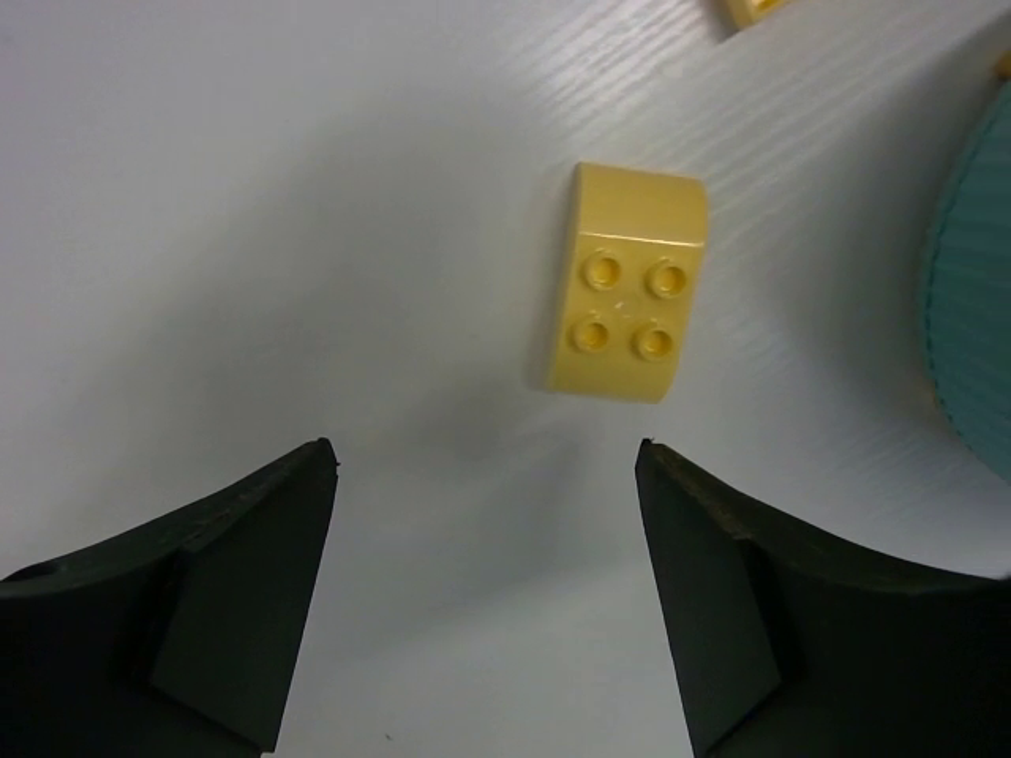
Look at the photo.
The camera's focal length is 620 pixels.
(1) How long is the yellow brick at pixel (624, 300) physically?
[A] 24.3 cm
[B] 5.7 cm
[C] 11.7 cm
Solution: B
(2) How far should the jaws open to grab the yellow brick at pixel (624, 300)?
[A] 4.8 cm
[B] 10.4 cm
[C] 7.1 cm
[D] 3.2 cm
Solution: D
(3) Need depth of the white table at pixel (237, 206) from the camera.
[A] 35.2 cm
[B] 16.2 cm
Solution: B
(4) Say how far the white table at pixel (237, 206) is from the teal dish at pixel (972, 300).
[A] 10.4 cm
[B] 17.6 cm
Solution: B
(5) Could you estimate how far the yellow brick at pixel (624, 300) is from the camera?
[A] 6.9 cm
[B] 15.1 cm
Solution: B
